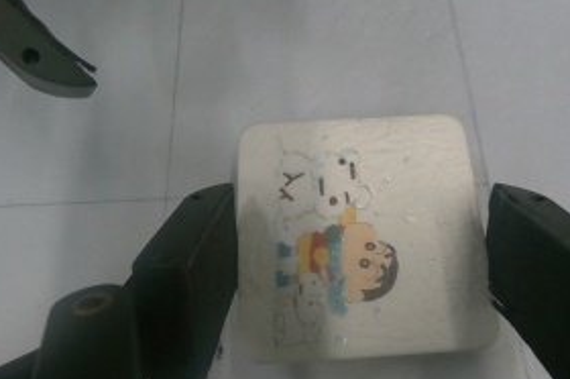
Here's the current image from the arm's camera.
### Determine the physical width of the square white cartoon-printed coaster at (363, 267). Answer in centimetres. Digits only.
4.8

